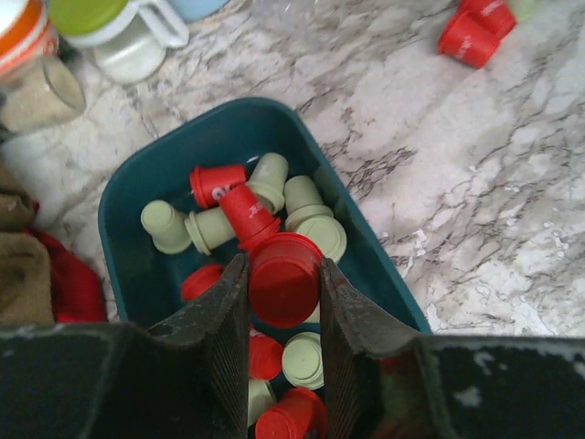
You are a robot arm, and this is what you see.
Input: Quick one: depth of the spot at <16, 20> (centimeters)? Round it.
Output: Approximately 35 centimeters.
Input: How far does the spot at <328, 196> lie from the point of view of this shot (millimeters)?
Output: Approximately 252 millimeters.
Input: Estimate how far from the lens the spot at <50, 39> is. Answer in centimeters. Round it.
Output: Approximately 39 centimeters.
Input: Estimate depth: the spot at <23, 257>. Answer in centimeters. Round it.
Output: Approximately 28 centimeters.
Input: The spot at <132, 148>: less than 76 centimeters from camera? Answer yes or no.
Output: Yes.
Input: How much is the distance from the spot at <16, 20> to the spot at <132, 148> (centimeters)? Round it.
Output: Approximately 17 centimeters.
